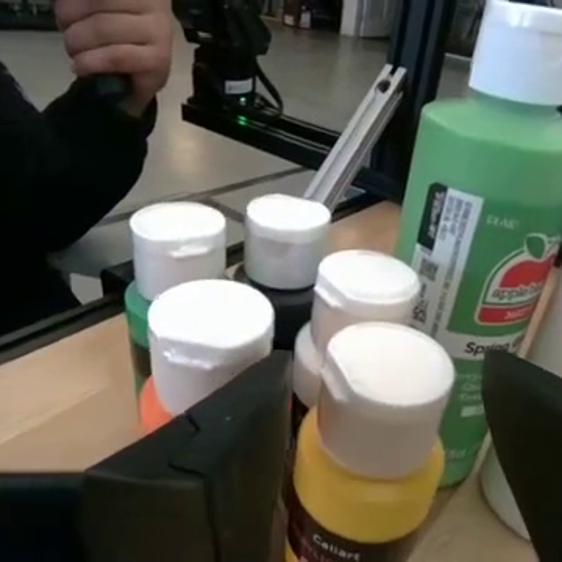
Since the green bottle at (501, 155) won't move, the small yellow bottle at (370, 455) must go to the right in the image to meet it.
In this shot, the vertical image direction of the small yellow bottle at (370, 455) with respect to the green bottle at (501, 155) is down.
